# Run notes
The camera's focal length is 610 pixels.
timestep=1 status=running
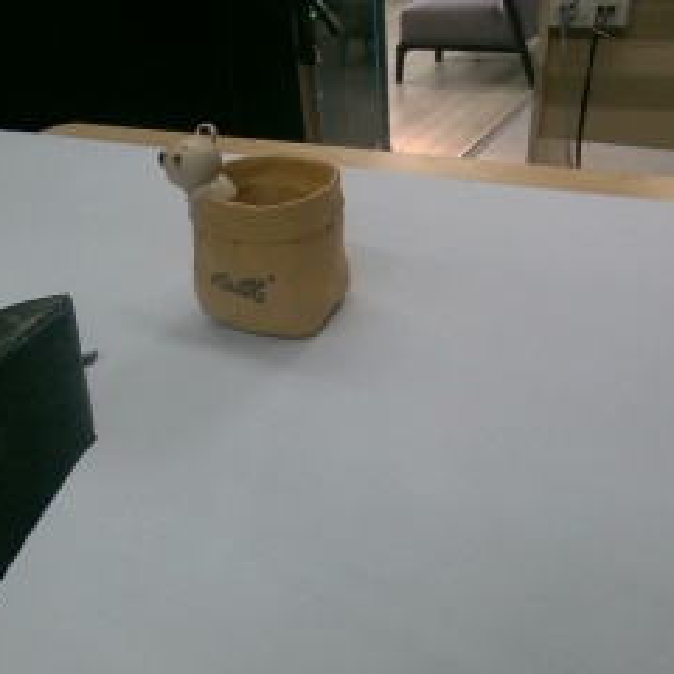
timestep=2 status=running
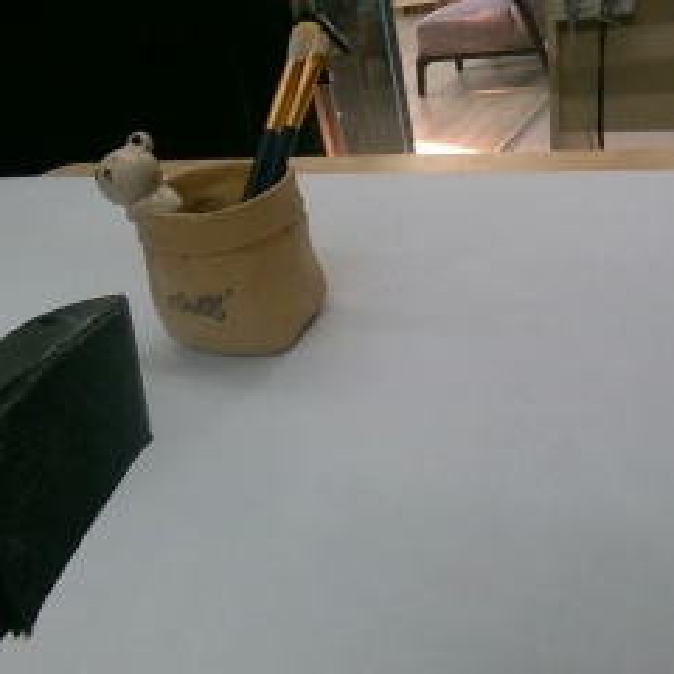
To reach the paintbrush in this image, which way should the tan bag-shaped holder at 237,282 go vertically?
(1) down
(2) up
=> (2)
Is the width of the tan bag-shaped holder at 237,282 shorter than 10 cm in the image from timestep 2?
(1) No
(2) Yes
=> (2)
